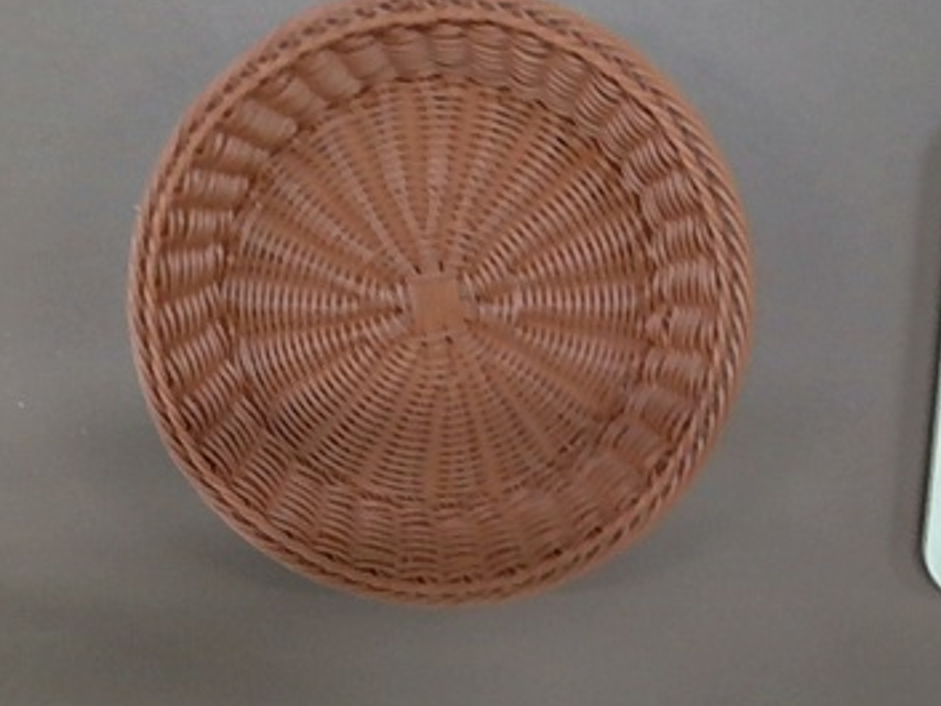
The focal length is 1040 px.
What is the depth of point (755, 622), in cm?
57.5
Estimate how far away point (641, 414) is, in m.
0.524
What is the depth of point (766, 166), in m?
0.524
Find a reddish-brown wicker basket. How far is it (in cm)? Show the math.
Location: (443, 278)
Edge pixels: (129, 294), (750, 294)
Span in pixels = 750 - 129 = 621 px
Real span ≈ 29.1 cm
Depth = focal length × real span / span in pixels = 1040 × 29.1 / 621 = 48.7 cm
